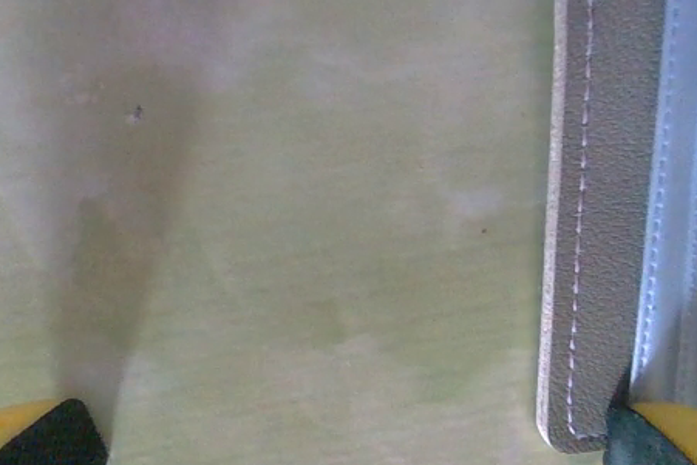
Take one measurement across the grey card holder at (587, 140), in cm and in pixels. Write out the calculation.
Physical size ≈ 1.3 cm
Edge pixels: (551, 138), (653, 144)
Size in the image = √((653 - 551)² + (144 - 138)²) = 102 px
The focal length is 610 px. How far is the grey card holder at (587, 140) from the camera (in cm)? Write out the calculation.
Distance = focal length × physical size / size in the image = 610 × 1.3 / 102 = 7.8 cm
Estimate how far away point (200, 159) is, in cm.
8.5
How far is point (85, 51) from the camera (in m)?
0.082
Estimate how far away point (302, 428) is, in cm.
9.3
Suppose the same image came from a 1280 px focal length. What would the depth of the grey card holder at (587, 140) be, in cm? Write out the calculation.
Distance = focal length × physical size / size in the image = 1280 × 1.3 / 102 = 16.3 cm
